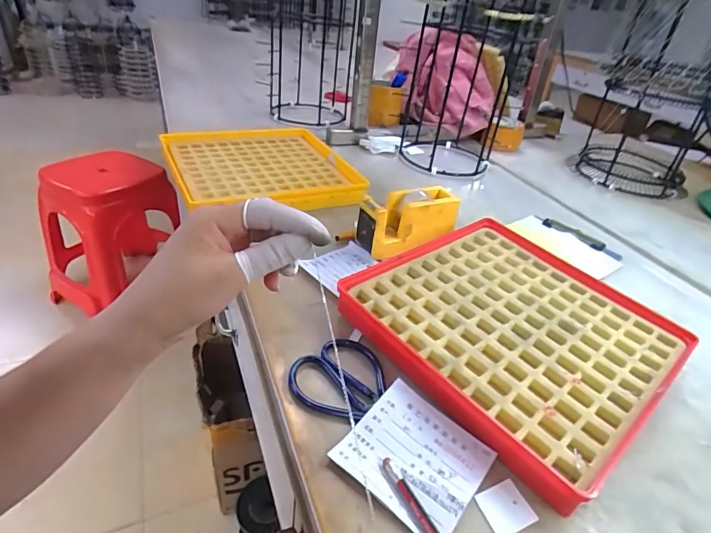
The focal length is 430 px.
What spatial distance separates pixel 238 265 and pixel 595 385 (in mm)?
326

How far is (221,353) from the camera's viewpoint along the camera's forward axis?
3.253ft

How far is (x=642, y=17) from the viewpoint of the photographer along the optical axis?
750 mm

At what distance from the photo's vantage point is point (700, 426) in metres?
0.381

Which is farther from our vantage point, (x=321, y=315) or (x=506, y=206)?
(x=506, y=206)

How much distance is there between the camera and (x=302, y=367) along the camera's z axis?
0.379m

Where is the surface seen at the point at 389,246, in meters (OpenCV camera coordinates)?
(0.042, -0.026, 0.530)

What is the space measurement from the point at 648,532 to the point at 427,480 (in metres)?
0.157

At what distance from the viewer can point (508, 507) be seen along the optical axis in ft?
0.987

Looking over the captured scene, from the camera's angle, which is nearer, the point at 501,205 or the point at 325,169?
the point at 325,169

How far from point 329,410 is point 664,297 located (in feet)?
1.530

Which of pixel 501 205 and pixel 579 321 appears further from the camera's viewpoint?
pixel 501 205

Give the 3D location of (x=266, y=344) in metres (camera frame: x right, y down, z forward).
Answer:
(-0.082, 0.072, 0.401)

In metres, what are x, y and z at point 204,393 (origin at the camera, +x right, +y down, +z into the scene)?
(-0.338, 0.283, 0.968)

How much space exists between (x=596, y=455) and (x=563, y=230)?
1.358 ft

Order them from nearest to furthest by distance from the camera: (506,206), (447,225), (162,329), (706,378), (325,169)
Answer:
1. (162,329)
2. (706,378)
3. (447,225)
4. (325,169)
5. (506,206)

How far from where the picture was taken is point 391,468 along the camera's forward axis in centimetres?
31.0

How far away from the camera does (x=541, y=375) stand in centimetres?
37.7

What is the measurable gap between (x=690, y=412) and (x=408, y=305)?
27.7cm

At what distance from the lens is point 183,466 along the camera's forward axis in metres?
1.001

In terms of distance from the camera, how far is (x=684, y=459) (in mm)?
348

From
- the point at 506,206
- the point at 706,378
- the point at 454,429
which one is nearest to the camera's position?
the point at 454,429
